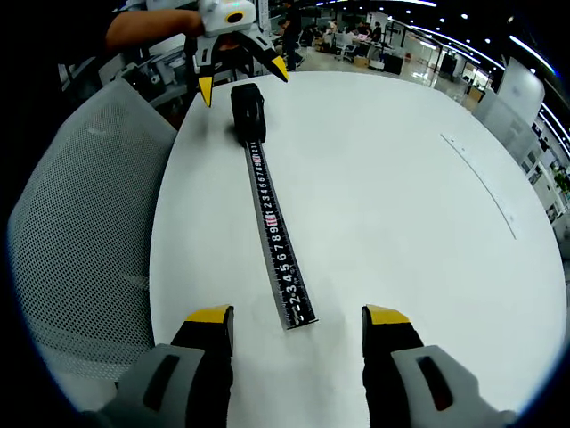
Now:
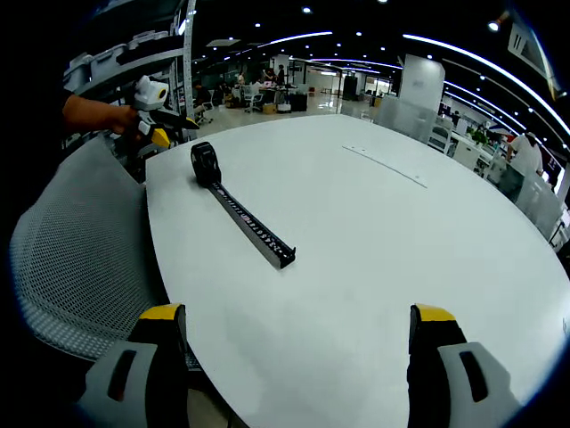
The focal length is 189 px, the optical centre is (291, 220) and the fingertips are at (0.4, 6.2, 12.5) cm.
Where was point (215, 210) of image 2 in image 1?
[242, 178]
